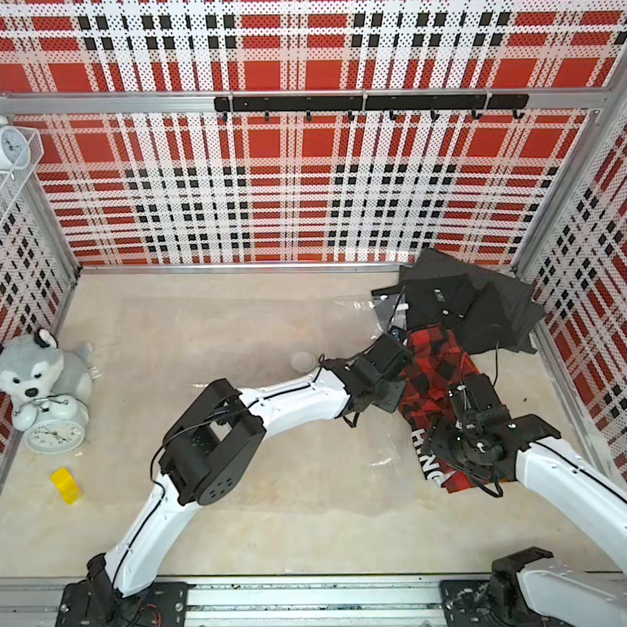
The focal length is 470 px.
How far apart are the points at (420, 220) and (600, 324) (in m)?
0.457
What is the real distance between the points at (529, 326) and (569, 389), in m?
0.164
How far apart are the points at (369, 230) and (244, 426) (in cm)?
82.2
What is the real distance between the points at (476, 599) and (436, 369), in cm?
42.4
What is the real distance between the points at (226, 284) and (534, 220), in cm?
78.1
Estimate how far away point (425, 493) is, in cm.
87.0
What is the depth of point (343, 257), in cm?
128.1
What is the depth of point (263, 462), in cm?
91.0
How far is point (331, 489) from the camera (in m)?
0.871
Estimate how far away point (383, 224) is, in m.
1.212
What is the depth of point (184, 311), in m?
1.150
